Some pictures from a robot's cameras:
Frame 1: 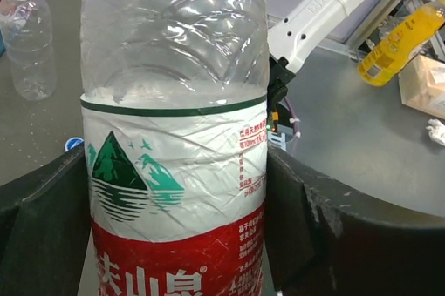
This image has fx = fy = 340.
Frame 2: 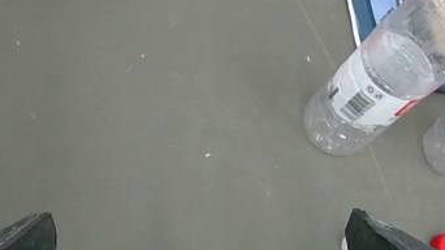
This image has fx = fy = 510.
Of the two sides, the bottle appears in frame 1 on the left.
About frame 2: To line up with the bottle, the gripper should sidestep right.
